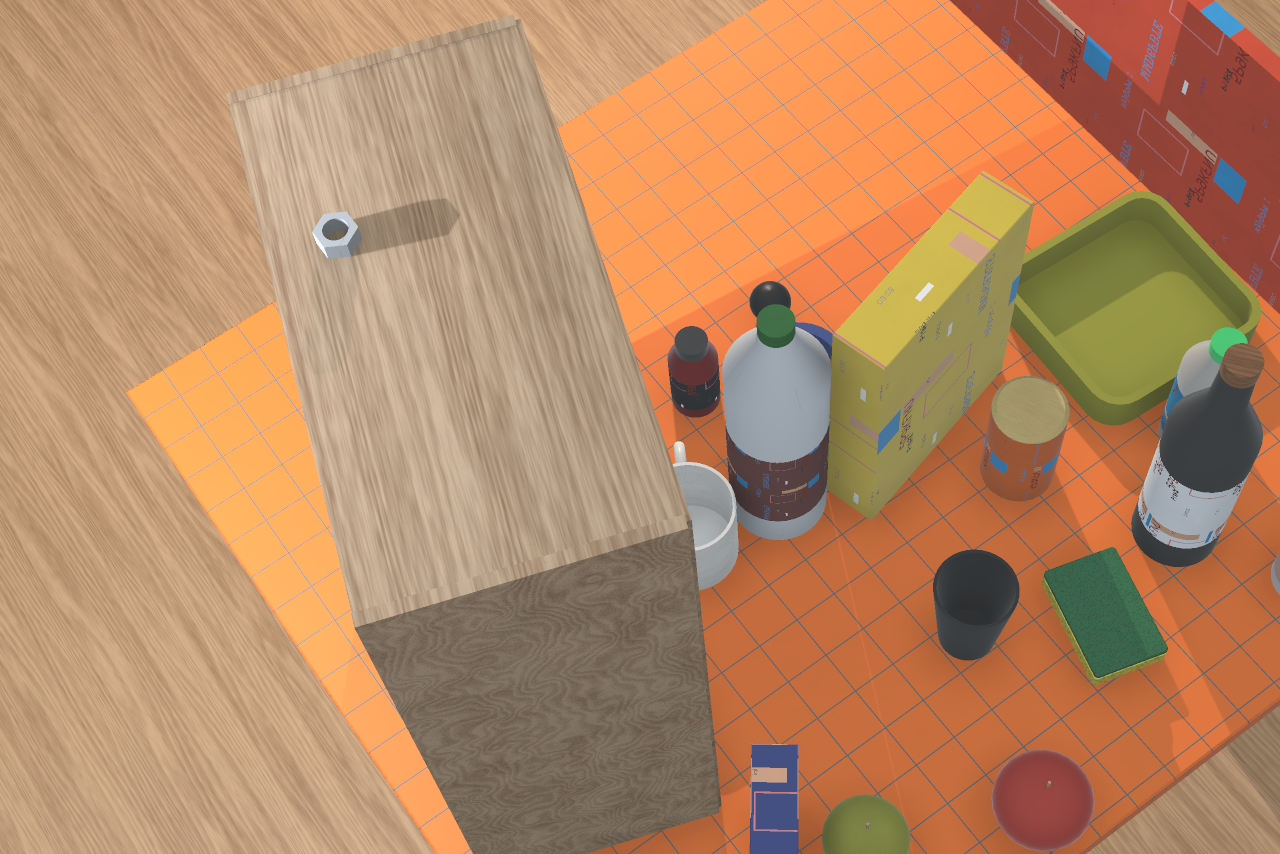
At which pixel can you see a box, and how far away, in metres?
(924, 344), 1.564 metres

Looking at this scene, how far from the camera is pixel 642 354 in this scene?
1.86 metres

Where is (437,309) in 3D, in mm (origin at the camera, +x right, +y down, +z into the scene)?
(-127, -74, 1224)

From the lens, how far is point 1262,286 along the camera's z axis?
2.06m

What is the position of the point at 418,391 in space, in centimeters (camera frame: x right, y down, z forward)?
(-13.6, -2.2, 119.7)

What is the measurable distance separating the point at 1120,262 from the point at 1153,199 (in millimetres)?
66

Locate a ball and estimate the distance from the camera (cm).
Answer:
[768,296], 183.3 cm

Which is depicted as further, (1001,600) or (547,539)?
(1001,600)

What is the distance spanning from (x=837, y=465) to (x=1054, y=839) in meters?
0.37

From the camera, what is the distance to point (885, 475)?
5.599ft

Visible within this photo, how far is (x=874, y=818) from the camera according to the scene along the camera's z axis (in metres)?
1.57

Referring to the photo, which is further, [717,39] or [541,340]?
[717,39]

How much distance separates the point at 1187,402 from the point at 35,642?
175.5 cm

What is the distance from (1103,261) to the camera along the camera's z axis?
1.87 m

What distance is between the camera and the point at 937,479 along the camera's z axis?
5.826 ft

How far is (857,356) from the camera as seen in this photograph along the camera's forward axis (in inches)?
60.28

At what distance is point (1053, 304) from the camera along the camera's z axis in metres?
1.85

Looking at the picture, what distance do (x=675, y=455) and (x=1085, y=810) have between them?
45.9 cm

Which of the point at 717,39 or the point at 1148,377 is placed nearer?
the point at 1148,377
